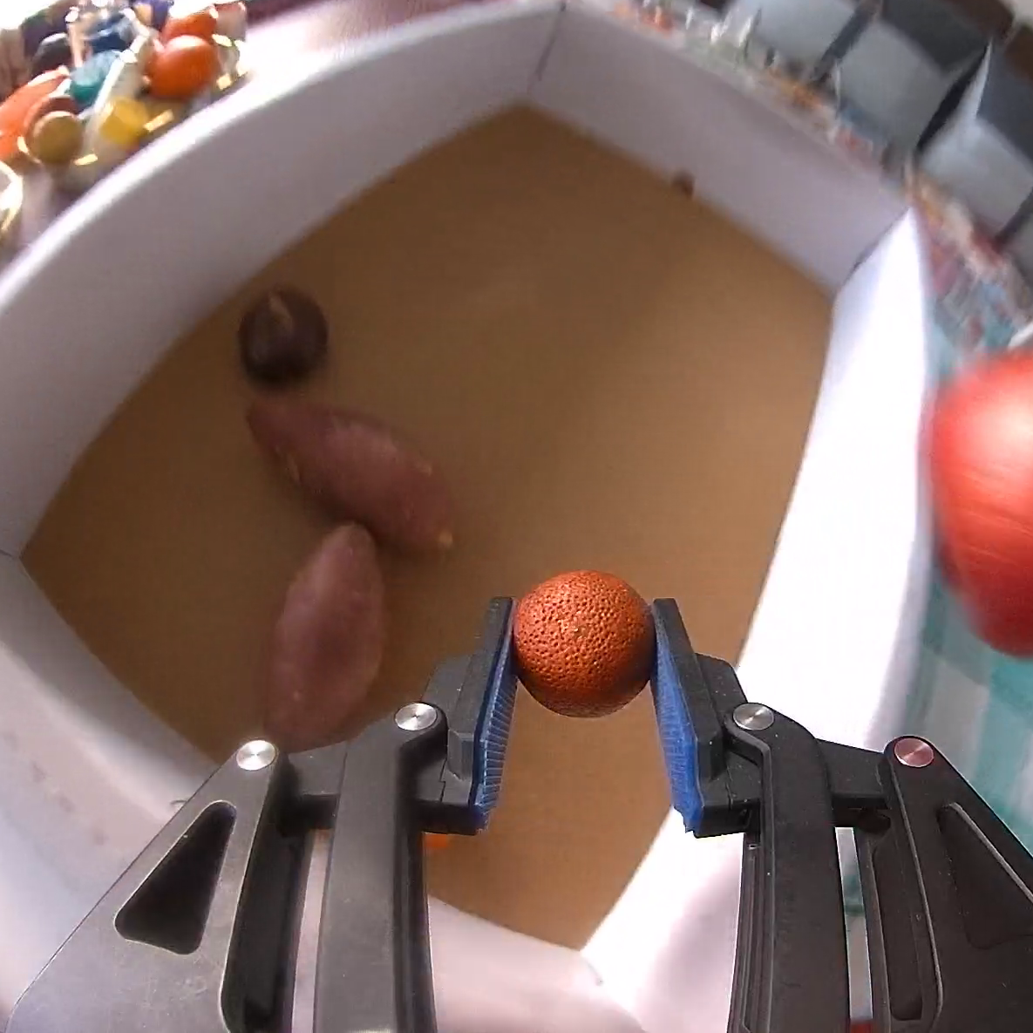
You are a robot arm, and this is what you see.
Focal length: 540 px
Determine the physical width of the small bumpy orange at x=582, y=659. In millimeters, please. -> The small bumpy orange at x=582, y=659: about 28 millimeters.
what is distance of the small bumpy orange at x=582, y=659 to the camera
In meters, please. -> The depth is 0.099 meters.
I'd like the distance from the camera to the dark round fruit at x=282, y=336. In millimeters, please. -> Maybe 193 millimeters.
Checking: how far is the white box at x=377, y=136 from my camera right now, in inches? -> That's 9.3 inches.
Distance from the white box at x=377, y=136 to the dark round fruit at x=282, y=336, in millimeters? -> That's roughly 135 millimeters.
